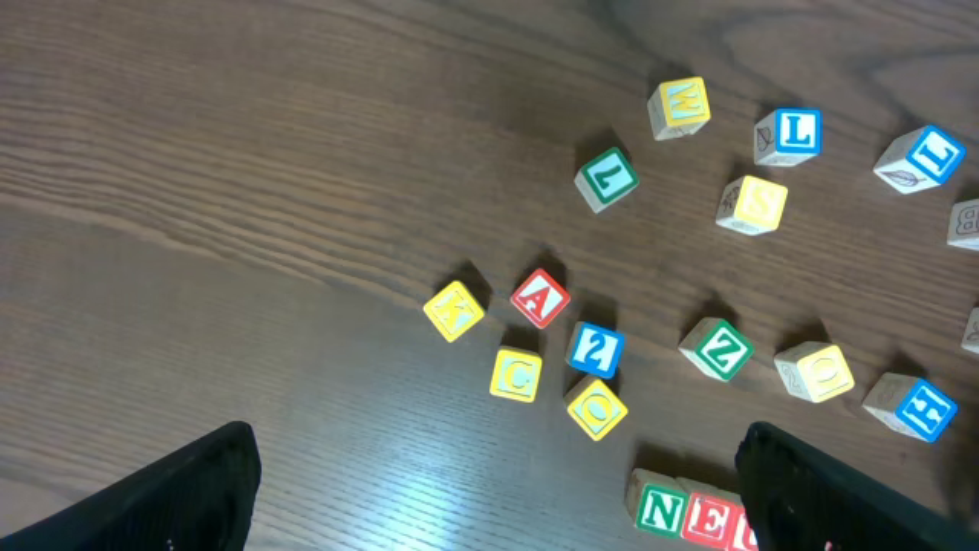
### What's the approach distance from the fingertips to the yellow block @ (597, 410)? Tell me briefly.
Roughly 18.0 cm.

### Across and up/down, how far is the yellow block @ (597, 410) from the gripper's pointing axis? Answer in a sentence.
Shift 6.8 cm right and 14.8 cm down.

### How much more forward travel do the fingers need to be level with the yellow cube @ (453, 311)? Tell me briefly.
21.2 cm ahead.

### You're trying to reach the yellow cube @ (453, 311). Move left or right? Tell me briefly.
Confirmed: left.

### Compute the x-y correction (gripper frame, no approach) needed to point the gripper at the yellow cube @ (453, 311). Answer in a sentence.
Move the gripper 2.6 cm left and 9.2 cm down.

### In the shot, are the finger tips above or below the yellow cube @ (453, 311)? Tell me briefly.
In the shot, the finger tips are below the yellow cube @ (453, 311).

